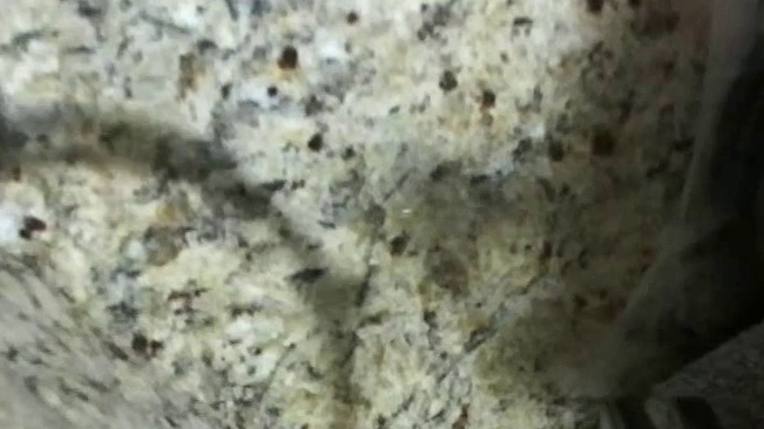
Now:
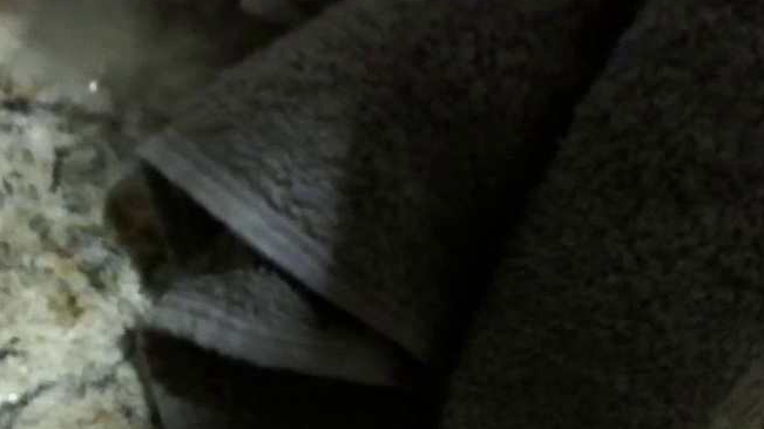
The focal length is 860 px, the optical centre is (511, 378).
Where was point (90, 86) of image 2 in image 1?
[601, 384]
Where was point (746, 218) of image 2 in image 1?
out of view
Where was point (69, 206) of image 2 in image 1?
out of view
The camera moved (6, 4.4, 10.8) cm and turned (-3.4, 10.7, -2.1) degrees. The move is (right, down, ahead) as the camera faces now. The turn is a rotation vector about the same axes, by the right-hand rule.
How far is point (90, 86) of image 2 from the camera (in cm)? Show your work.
Same point in image 1: (601, 384)
Lens distortion: small
Corrected for the turn = (601, 384) rotated by (3.4, -10.7, 2.1) degrees = (441, 333)
Parallax in x = 441 - 90 = 351 px
Pixels from centre = 441 - 511 = -70 px
Depth = (focal length · move right - pixels from centre · move ahead) / parallax = (860 · 6 - (-70) · 10.8) / 351 = (5160 - (-756)) / 351 = 5916 / 351 = 16.9 cm
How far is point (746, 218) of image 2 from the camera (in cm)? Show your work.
Same point in image 1: out of view, so can't triangulate
Estimated depth ≈ 17.3 cm
